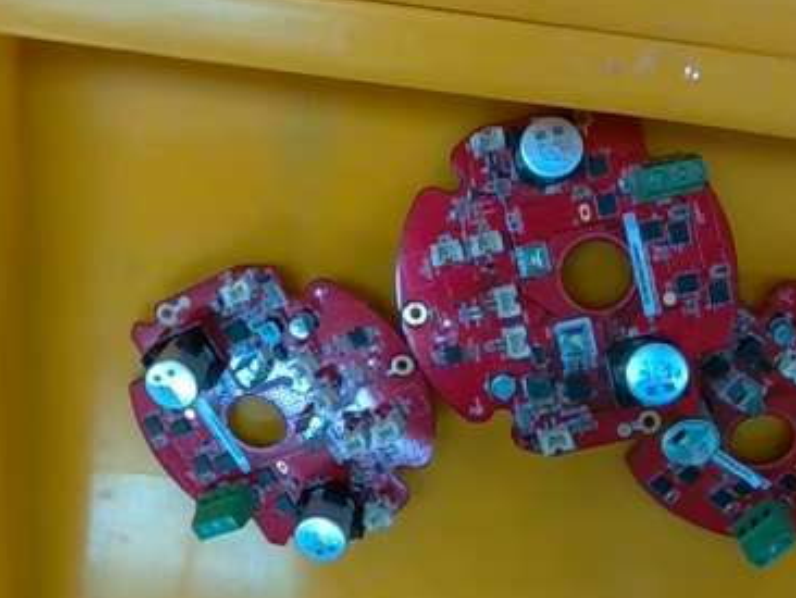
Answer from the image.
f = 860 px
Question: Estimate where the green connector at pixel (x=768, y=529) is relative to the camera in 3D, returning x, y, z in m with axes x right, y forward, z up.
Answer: [0.122, 0.259, -0.076]

